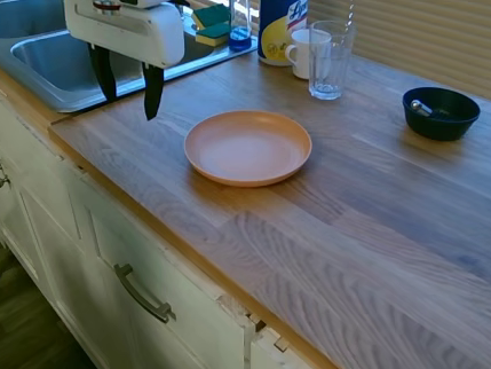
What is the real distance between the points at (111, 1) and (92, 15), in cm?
6.5
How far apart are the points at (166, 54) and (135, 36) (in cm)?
5.4
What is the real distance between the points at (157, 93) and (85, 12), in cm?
14.7
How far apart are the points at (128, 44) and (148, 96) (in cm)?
7.8
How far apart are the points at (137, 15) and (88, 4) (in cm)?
10.1
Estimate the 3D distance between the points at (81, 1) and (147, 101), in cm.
15.9
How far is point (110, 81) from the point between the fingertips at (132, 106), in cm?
5.0
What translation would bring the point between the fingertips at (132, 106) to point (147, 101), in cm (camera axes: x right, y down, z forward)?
3.2, -0.4, -4.5
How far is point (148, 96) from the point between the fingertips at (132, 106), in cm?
6.3
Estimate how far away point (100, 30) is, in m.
0.615
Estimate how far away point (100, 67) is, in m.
0.663
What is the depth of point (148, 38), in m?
0.567
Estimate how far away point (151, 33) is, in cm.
55.9
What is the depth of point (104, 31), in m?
0.610
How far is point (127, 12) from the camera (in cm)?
55.2
